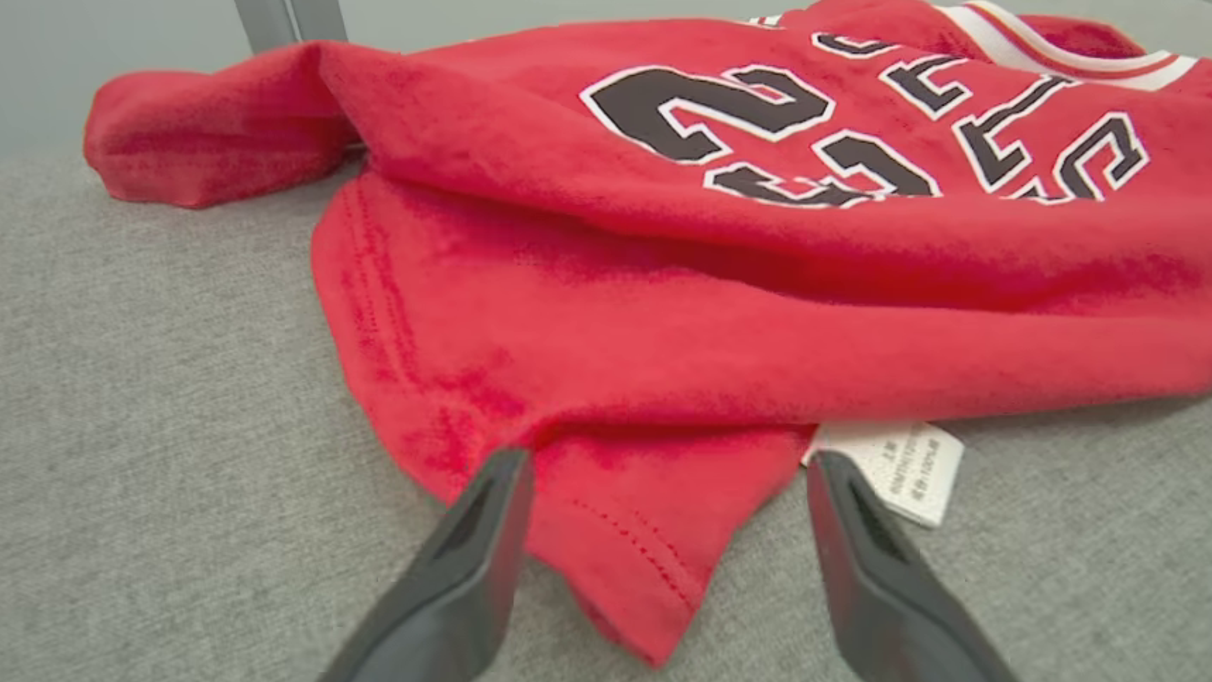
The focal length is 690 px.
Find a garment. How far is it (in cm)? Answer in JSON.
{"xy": [701, 236], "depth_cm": 17.5}
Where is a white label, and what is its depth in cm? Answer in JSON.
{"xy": [903, 452], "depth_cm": 15.5}
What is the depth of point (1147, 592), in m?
0.140
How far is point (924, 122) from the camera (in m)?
0.226
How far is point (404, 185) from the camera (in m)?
0.188
